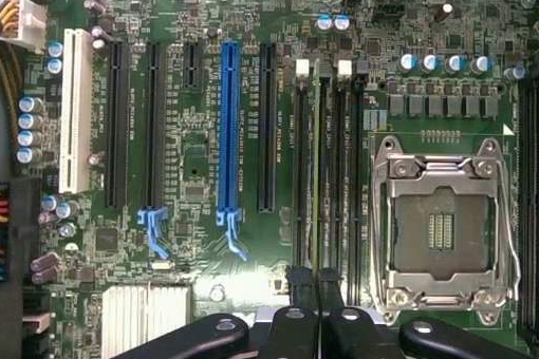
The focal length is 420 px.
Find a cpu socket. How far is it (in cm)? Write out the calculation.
Position in the image: (440, 229)
Edges: (443, 308), (446, 154)
Apparent span = sqrt((446 - 443)**2 + (308 - 154)**2) = 154 px
True span ~ 8.3 cm
Distance from the camera = focal length * true span / apparent span = 420 * 8.3 / 154 = 22.6 cm
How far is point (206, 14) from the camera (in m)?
0.23
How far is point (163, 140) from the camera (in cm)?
22.8
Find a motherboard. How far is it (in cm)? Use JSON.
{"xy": [386, 127], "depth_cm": 23.0}
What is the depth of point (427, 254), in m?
0.23
